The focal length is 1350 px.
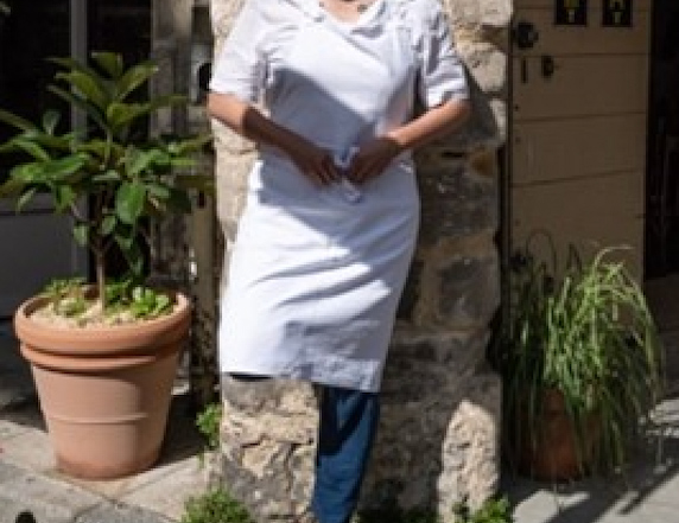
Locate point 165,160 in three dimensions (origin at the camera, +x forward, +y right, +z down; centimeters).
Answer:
(435, -56, -33)

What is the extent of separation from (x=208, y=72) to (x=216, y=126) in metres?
0.79

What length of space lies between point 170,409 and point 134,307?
771mm

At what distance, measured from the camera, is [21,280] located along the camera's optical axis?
272 inches

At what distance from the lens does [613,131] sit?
5821 mm

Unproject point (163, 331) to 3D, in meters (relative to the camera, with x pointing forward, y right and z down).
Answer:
(4.33, -0.56, 0.22)

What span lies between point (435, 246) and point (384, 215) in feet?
1.78

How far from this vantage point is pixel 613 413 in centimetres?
433

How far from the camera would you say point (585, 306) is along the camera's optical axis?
4284mm

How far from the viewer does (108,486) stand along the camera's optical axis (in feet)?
14.4

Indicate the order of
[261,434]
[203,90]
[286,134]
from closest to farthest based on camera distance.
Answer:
1. [286,134]
2. [261,434]
3. [203,90]

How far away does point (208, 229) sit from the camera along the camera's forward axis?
483cm

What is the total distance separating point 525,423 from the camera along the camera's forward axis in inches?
168

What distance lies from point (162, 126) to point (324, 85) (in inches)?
84.3

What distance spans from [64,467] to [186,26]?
1.76 m

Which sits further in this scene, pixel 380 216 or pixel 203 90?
pixel 203 90

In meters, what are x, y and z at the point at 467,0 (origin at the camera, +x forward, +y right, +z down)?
(3.83, 0.36, -0.75)

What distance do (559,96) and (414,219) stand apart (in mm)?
2281

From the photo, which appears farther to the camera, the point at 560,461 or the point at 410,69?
the point at 560,461

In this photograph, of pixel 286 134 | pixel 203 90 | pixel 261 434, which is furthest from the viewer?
pixel 203 90

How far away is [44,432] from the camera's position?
499 cm

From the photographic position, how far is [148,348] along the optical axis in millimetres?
4305

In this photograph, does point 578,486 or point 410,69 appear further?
point 578,486
